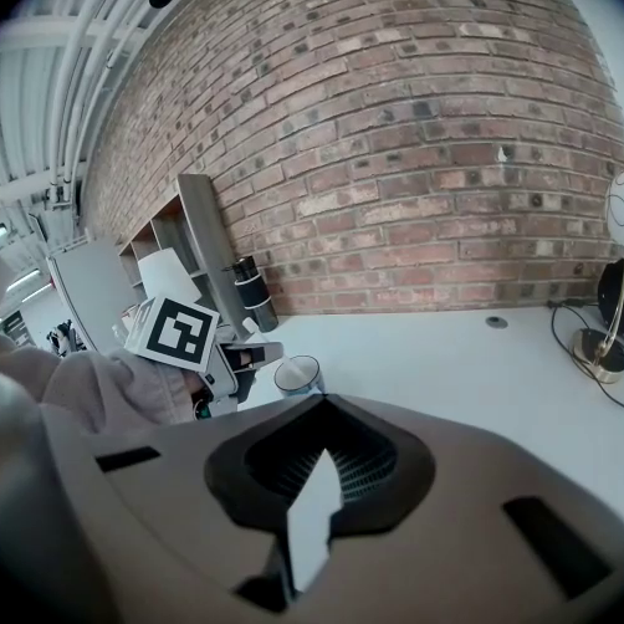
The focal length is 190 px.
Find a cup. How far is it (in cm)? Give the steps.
Position in the image: (298, 376)
Endpoints: (273, 377), (319, 374)
Size in pixels = sqrt((319 - 273)^2 + (377 - 374)^2) = 46 px
Real size: about 7.5 cm
Depth = focal length * real size / size in pixels = 190 * 7.5 / 46 = 31.0 cm
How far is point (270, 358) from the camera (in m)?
0.246
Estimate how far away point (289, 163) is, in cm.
43.8
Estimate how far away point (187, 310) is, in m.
0.159
